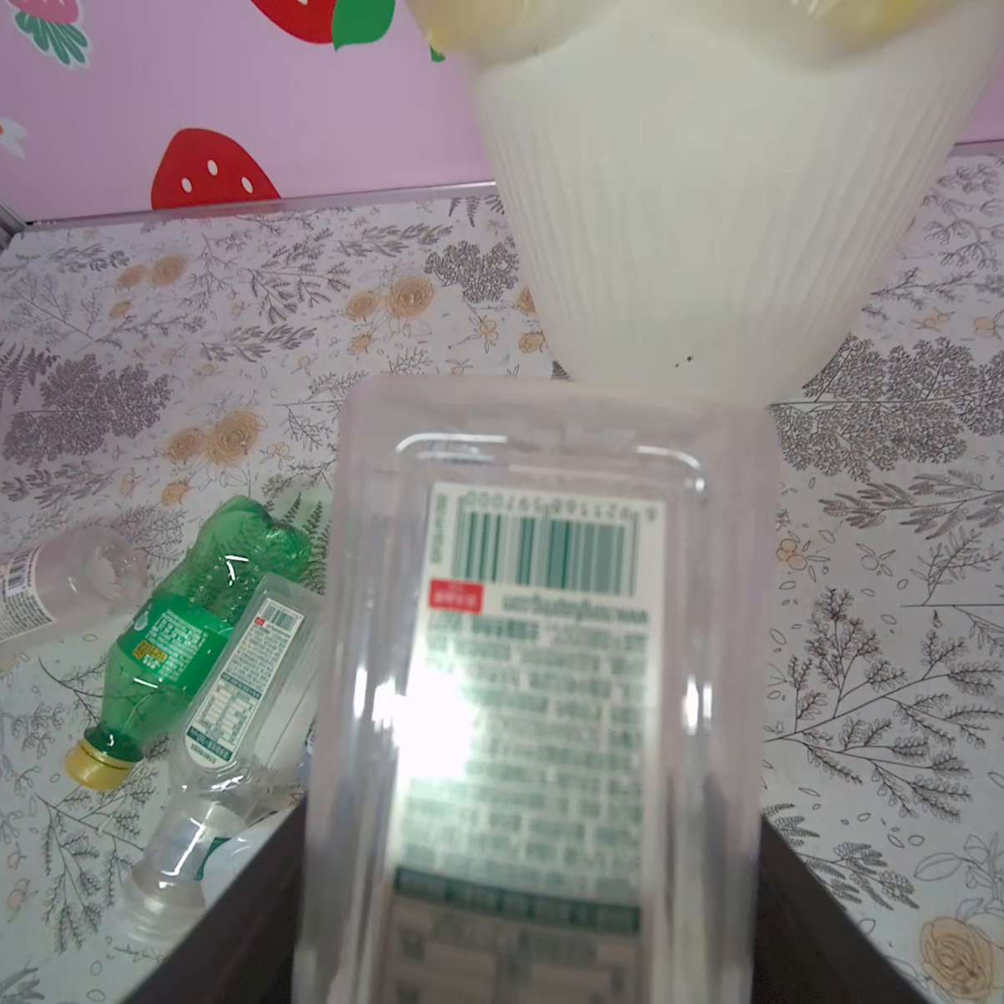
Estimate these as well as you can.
Does the green bottle located at 169,646 fall short of being as far from the camera as the bar code located at 576,555? -> no
Suppose a detector swapped the horizontal pixel positions of the green bottle located at 169,646 and the bar code located at 576,555, with x growing rightward. Would the x-value it gives the bar code located at 576,555 be too large or too small? -> too small
Starting at the camera, which would the arm touch after the longer straight move, the bar code located at 576,555 or the green bottle located at 169,646? -> the green bottle
If the photo is flipped horizontally, on which side of the bar code located at 576,555 would the green bottle located at 169,646 appear: left or right? -> right
